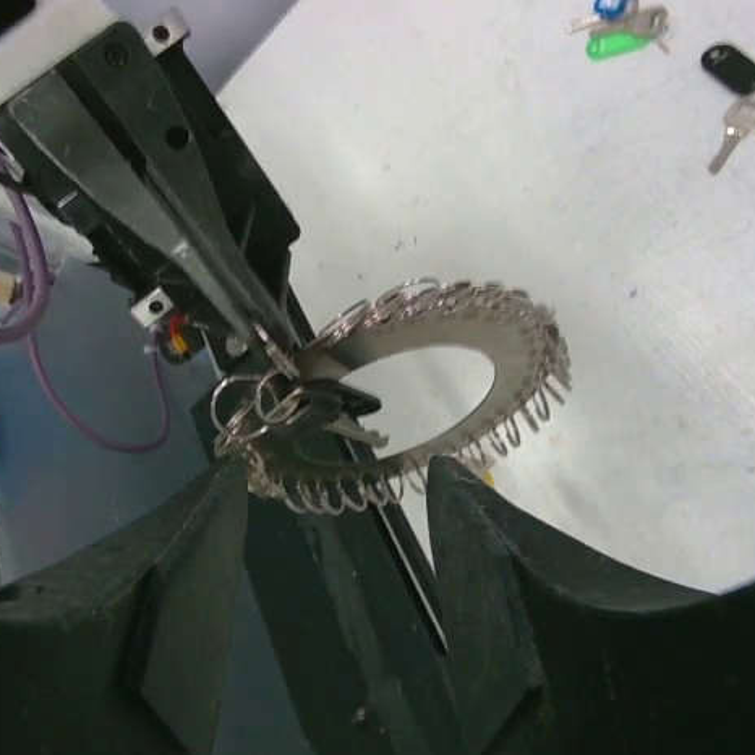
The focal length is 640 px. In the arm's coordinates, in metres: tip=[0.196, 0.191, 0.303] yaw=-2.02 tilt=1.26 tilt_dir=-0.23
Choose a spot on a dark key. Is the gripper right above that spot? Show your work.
Dark key: at (339, 415)
Spot straight below the gripper: (619, 549)
Offset right in the picture: about -0.038 m
Offset up in the picture: about 0.032 m
Picture right, in the arm's axes = (cos(yaw), sin(yaw)) = (cos(-2.02), sin(-2.02)) = (-0.434, -0.901)
Picture up, in the arm's axes = (-sin(yaw), cos(yaw)) = (0.901, -0.434)
Move = offset right * picture right + offset up * picture up = -0.038 * (-0.434, -0.901) + 0.032 * (0.901, -0.434) = (0.045, 0.020) m
Goal = tip + move = (0.196, 0.191) + (0.045, 0.020) = (0.241, 0.211) m
Length of the move = sqrt(0.045^2 + 0.020^2) = 0.049 m
Lined up (within 0.02 m)? 0.049 >= 0.02, so no
